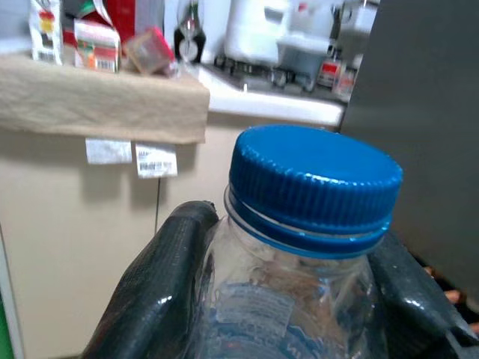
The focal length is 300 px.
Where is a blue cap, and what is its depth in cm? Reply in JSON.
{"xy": [290, 166], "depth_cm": 5.6}
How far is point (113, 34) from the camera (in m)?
0.495
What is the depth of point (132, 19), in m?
0.767
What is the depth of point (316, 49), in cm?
80.7
